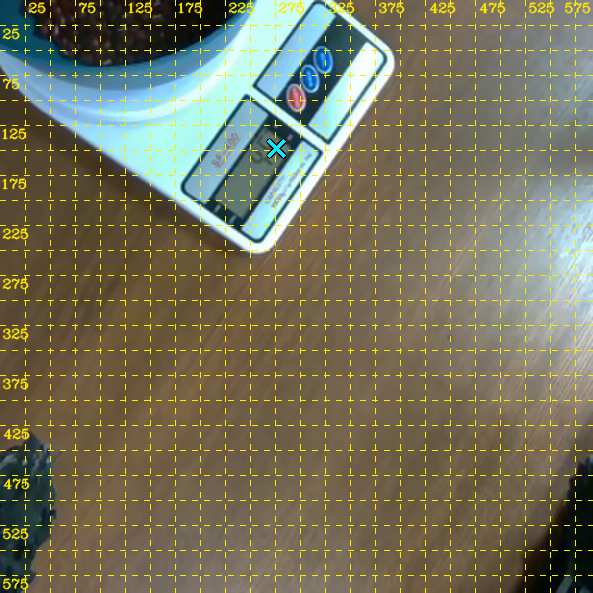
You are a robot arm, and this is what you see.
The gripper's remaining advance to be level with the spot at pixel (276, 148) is 26cm.
